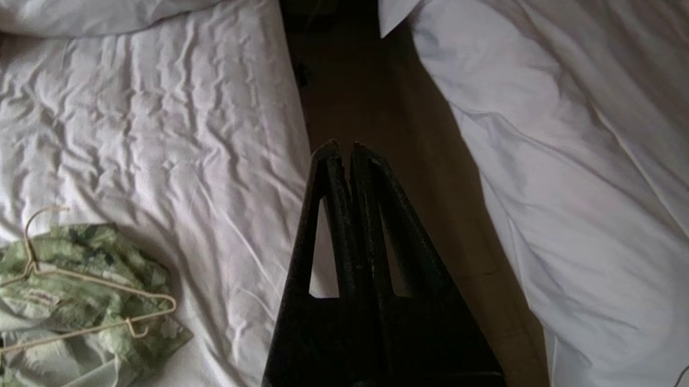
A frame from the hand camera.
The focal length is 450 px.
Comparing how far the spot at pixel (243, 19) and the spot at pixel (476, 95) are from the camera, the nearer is the spot at pixel (243, 19).
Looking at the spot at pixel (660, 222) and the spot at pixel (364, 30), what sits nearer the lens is the spot at pixel (660, 222).
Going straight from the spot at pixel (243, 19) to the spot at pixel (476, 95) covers 0.7 m.
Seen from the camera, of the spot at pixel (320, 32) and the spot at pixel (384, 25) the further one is the spot at pixel (320, 32).
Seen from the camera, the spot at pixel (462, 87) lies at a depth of 1.3 m.
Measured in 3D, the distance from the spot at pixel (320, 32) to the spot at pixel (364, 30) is 0.2 m.
